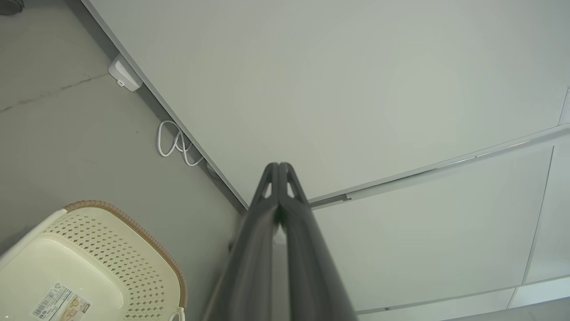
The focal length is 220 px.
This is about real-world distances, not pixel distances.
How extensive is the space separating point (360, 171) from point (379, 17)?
51.5cm

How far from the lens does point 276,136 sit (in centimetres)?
76.6

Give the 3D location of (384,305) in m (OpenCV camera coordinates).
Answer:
(0.690, 1.056, 1.474)

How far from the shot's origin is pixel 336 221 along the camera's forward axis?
1011 mm

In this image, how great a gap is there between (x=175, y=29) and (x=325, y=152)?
599mm

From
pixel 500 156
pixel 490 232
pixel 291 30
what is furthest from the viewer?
pixel 490 232

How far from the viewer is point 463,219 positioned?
95.9cm

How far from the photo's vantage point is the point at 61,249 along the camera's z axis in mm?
391

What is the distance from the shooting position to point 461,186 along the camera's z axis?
85.1cm

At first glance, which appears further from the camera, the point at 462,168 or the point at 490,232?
the point at 490,232

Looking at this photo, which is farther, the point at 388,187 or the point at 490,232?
the point at 490,232

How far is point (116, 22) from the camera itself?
1.882 feet

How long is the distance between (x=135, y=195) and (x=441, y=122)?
96.4 centimetres

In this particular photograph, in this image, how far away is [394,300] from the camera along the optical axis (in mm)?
1422

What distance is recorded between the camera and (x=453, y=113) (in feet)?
2.28

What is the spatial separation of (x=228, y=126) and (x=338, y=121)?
1.223 ft

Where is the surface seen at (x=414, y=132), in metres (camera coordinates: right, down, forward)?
(0.443, -0.074, 0.738)

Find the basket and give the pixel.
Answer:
[89,263]
